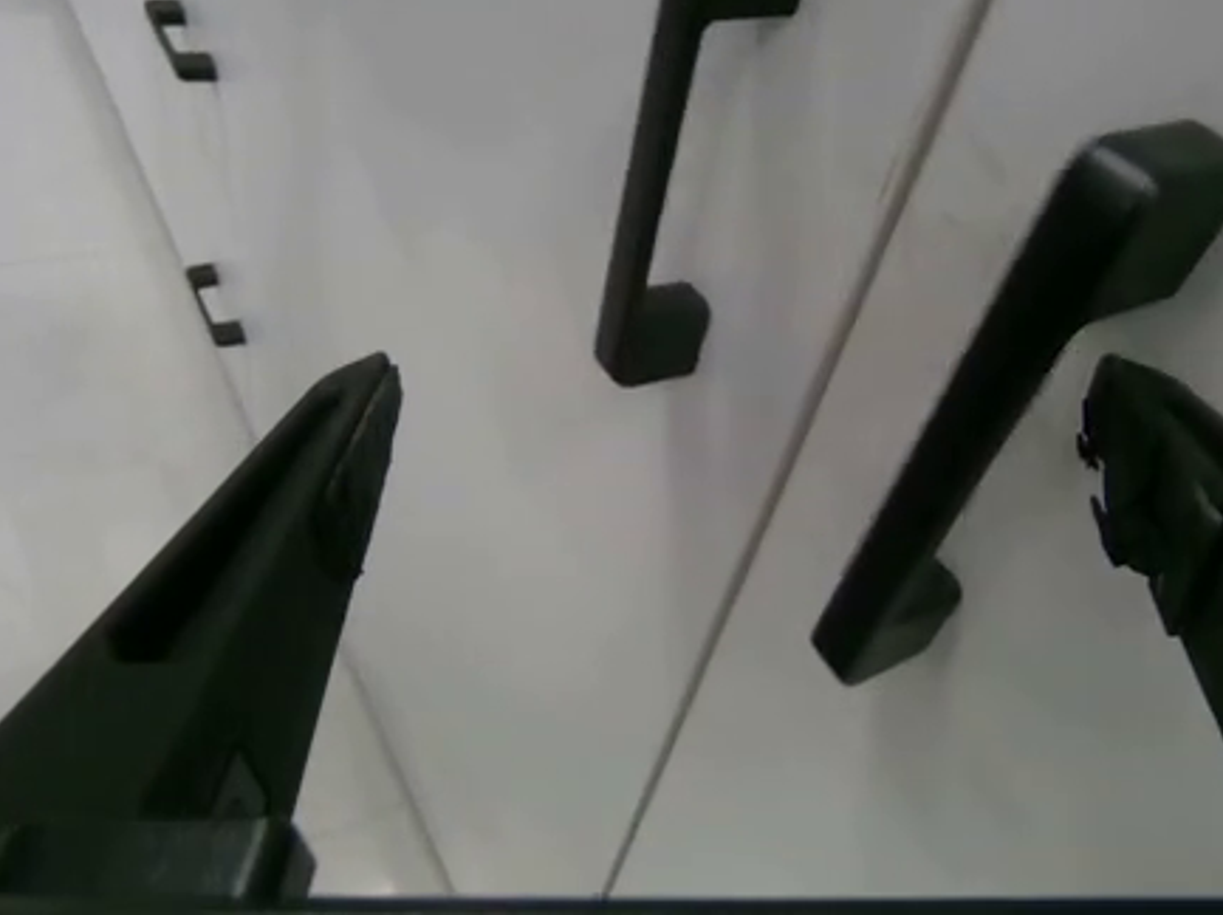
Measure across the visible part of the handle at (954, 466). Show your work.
Real size ~ 9.2 cm
Opposite edges: (822, 656), (1196, 122)
Apparent size = sqrt((1196 - 822)**2 + (656 - 122)**2) = 652 px
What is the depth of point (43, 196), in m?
1.101
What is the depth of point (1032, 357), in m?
0.102
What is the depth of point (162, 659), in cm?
7.9
